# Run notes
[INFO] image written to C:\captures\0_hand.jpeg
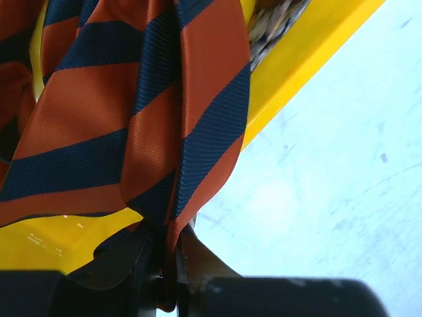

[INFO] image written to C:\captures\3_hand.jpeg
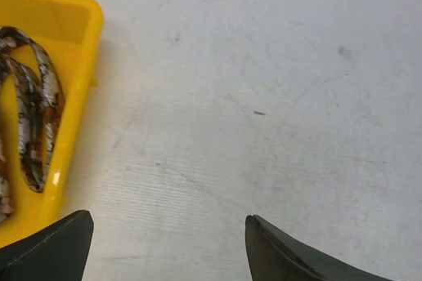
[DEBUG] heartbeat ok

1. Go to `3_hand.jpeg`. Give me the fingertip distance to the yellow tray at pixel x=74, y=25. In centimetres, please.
26.2 centimetres
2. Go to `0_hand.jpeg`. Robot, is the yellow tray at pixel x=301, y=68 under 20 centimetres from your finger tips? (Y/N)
Y
